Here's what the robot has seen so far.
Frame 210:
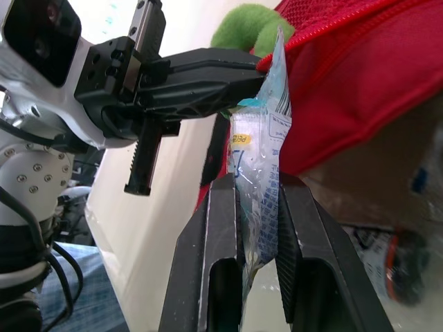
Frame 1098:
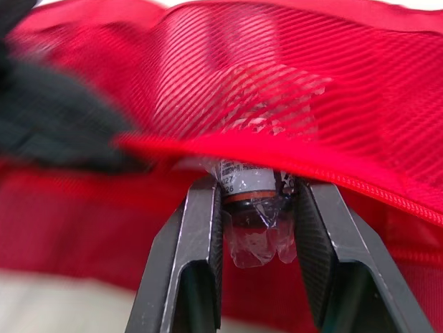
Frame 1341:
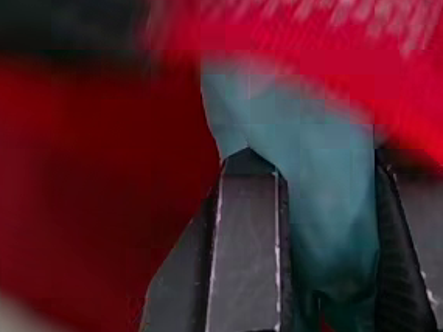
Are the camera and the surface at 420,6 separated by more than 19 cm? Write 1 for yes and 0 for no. 0
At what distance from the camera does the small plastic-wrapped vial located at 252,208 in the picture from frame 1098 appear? 8.0 cm
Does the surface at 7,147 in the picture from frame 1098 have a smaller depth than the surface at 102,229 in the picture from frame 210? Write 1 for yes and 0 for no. 1
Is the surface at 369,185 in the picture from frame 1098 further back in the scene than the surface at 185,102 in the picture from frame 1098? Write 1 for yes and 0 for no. 0
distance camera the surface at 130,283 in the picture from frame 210 33.0 cm
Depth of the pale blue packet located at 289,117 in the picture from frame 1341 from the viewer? 7.7 cm
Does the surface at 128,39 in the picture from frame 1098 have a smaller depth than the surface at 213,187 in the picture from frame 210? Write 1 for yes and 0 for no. 0
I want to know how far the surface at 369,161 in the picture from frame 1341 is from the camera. 7.5 cm
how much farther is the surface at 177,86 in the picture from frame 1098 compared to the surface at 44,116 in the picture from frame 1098 2.3 cm
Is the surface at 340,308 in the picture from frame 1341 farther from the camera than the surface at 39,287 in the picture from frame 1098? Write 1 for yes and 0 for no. 0
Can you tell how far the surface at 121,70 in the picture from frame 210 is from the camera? 13.9 cm
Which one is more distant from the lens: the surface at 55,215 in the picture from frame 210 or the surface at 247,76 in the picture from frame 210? The surface at 55,215 in the picture from frame 210
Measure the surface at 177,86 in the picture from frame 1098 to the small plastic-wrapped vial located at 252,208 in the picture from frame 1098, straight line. 6.8 cm
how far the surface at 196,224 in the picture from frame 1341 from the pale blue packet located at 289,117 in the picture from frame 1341 1.8 cm
